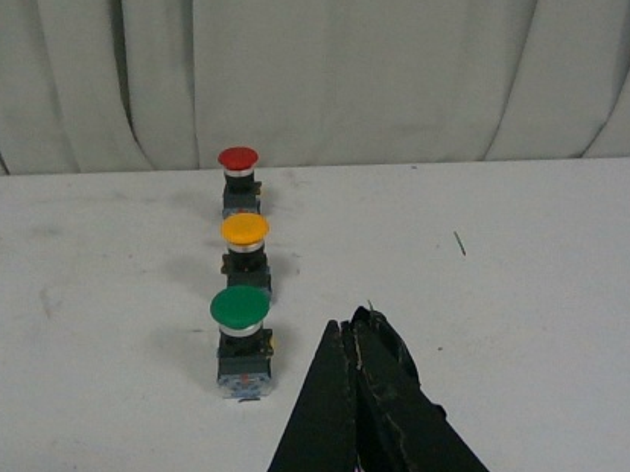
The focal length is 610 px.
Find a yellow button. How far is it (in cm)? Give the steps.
Location: (244, 227)
Opposite edges: (221, 229), (268, 229)
Span in the image = 268 - 221 = 47 px
Physical span ≈ 3.7 cm
Depth = focal length × physical span / span in the image = 610 × 3.7 / 47 = 48.0 cm
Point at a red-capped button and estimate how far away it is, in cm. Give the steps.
Location: (239, 157)
Opposite edges: (218, 159), (257, 159)
Span in the image = 257 - 218 = 39 px
Physical span ≈ 3.8 cm
Depth = focal length × physical span / span in the image = 610 × 3.8 / 39 = 59.4 cm
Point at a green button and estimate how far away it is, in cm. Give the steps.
Location: (239, 306)
Opposite edges: (210, 307), (268, 307)
Span in the image = 268 - 210 = 58 px
Physical span ≈ 3.8 cm
Depth = focal length × physical span / span in the image = 610 × 3.8 / 58 = 40.0 cm
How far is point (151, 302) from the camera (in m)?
0.520
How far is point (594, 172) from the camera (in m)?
0.683
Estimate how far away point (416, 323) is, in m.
0.485
